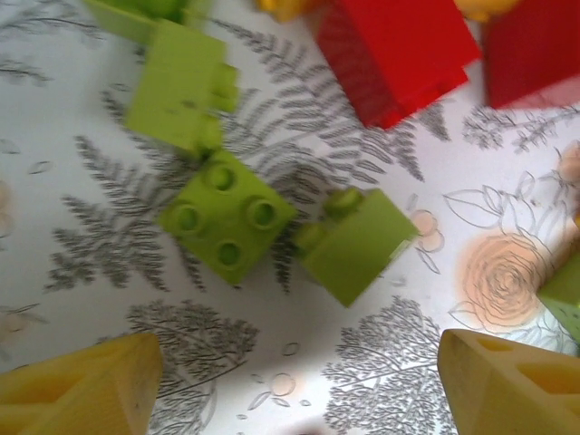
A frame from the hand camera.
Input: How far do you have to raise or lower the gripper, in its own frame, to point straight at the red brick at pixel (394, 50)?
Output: Up 0.071 metres.
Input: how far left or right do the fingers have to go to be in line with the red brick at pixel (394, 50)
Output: Right 0.028 metres.
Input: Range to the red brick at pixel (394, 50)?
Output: 0.103 metres.
